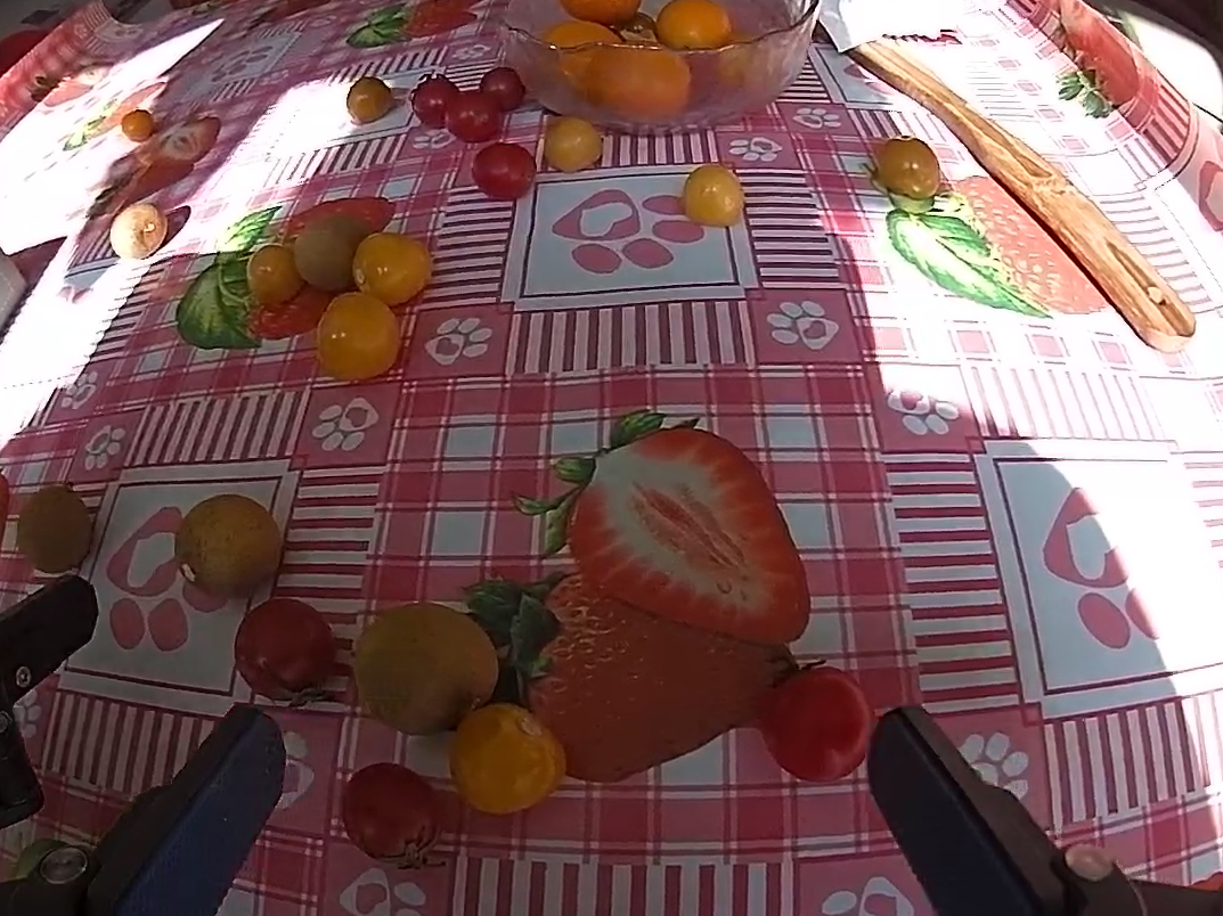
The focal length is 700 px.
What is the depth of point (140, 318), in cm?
23.0
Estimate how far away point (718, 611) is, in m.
0.147
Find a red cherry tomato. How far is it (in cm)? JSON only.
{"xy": [816, 716], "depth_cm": 12.1}
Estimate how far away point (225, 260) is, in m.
0.237
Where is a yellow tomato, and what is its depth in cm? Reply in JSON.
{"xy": [506, 758], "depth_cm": 12.0}
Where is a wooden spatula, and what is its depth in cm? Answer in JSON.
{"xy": [1044, 191], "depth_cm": 19.1}
